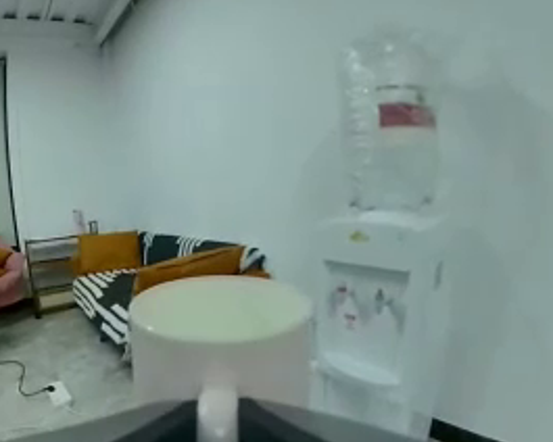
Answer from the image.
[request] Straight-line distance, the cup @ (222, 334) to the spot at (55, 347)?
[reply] 231.9 cm
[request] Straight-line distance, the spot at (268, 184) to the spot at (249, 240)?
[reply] 32.9 cm
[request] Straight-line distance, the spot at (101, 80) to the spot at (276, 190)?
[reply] 274.0 cm
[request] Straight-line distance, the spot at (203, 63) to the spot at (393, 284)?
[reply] 169.2 cm
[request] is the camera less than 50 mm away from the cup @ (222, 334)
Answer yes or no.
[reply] no
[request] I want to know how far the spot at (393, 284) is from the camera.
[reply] 73.8 cm
